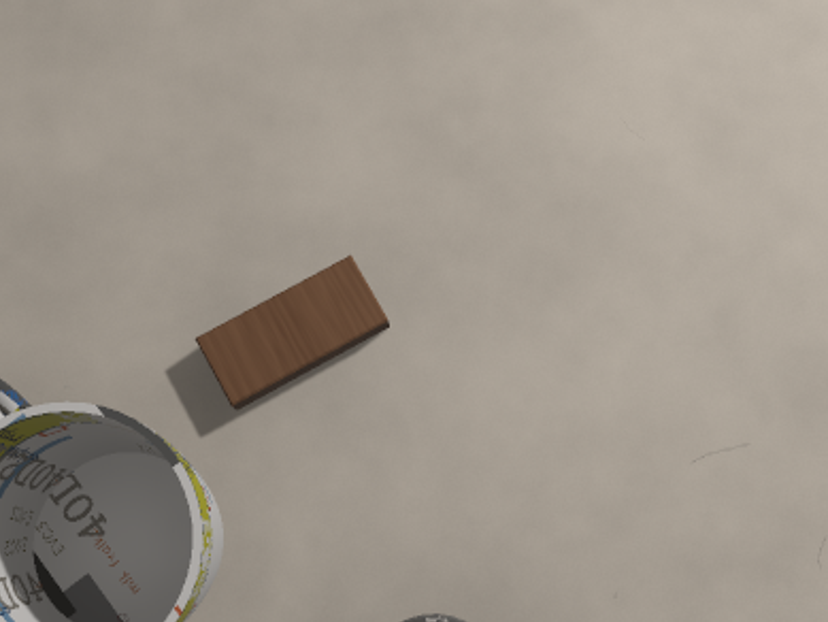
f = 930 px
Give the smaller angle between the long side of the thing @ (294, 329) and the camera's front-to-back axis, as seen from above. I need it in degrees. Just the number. 60
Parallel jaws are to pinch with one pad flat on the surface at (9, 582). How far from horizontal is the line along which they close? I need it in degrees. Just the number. 7
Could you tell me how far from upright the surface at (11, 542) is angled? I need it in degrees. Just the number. 8
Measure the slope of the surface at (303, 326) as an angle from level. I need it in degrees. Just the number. 0
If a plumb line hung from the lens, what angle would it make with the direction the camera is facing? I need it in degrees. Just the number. 14
